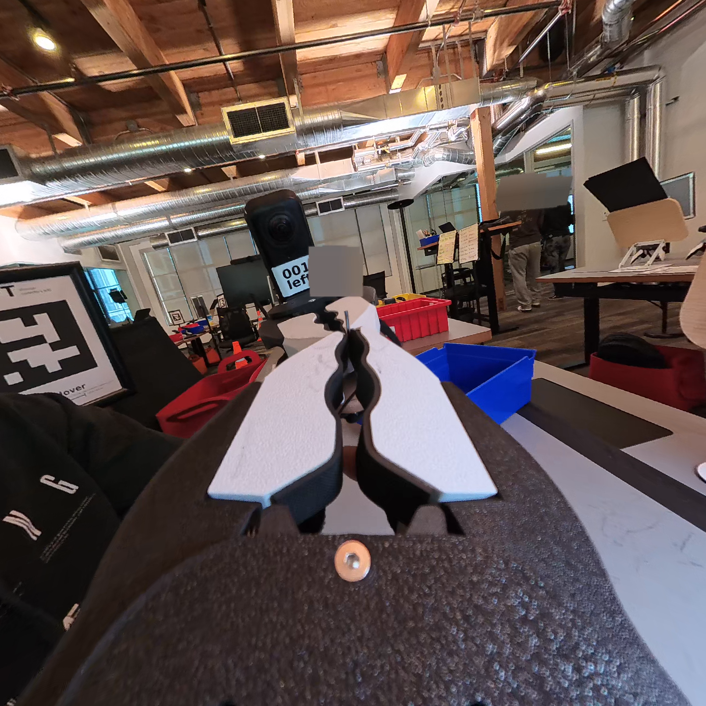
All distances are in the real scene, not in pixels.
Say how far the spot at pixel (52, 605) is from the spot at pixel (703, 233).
565.1 cm

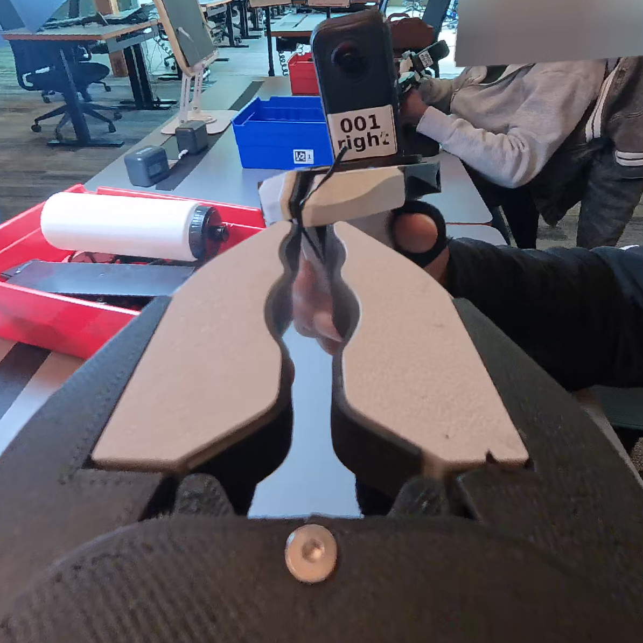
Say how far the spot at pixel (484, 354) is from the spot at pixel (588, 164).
107.6 cm

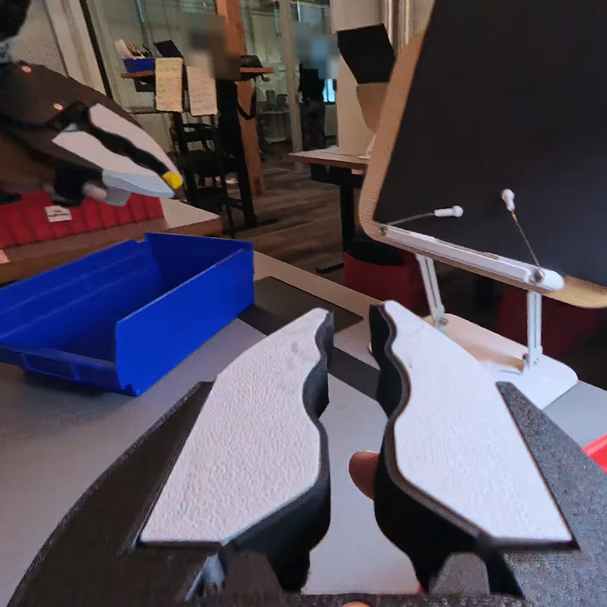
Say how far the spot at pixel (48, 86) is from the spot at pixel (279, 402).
42.7 cm

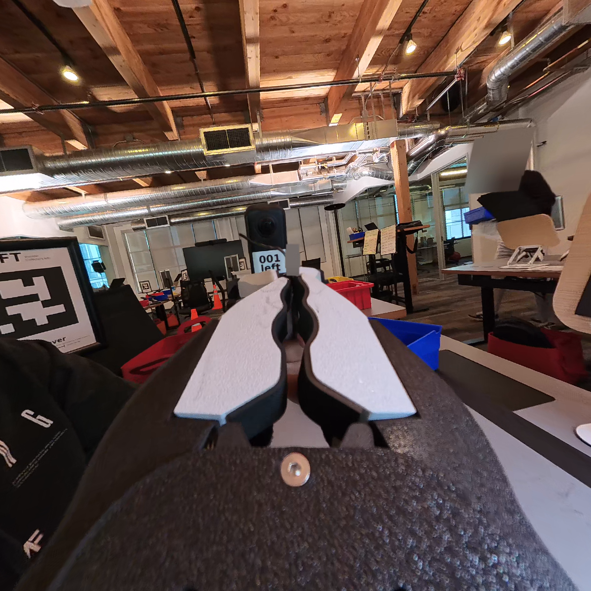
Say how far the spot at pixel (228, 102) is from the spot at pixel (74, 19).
173.5 cm

